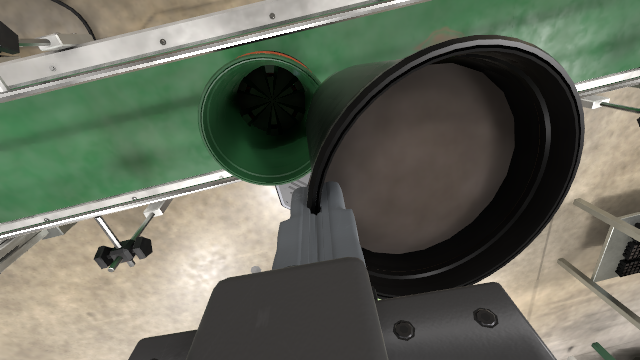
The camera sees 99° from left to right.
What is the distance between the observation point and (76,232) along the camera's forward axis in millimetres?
1420

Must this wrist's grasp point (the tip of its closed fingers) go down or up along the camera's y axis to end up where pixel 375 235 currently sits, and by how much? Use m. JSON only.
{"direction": "down", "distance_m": 0.023}

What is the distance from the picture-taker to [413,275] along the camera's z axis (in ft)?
0.610

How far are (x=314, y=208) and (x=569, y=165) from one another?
142mm

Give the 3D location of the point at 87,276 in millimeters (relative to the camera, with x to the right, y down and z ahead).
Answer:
(-1310, 544, 1552)

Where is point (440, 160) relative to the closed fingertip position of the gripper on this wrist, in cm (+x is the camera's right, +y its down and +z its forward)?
(7.1, -2.6, 0.4)

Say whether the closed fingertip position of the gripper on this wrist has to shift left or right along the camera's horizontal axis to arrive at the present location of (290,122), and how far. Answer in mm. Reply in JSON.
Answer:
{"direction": "left", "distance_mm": 50}

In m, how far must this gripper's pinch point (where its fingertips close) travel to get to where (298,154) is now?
0.232

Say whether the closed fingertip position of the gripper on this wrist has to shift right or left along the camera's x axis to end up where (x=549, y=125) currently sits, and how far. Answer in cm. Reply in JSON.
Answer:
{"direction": "right", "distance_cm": 12.5}

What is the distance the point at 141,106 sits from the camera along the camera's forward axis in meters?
0.509

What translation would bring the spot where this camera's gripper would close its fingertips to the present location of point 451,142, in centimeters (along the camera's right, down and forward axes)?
(7.6, -3.6, 0.1)

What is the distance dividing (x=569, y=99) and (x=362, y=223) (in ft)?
0.399

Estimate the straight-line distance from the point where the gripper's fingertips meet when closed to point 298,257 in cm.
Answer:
5.8

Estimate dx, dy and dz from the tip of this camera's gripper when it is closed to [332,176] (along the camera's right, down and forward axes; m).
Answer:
(0.007, -0.016, 0.002)

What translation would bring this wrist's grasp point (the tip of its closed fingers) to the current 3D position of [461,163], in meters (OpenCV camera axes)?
(0.085, -0.024, 0.009)

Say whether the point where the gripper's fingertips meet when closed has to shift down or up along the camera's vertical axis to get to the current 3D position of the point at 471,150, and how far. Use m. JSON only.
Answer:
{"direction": "up", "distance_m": 0.032}

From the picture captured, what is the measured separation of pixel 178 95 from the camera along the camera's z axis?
508 millimetres

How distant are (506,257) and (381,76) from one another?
0.145m

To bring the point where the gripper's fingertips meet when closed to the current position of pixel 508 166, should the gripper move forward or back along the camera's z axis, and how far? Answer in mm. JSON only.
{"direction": "forward", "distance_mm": 24}

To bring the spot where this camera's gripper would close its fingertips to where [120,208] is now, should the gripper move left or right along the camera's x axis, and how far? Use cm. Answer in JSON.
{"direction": "left", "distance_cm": 31.5}
